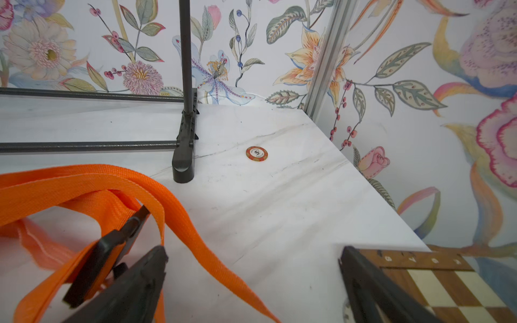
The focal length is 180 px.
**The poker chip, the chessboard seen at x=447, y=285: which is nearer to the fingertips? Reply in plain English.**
My pick is the chessboard.

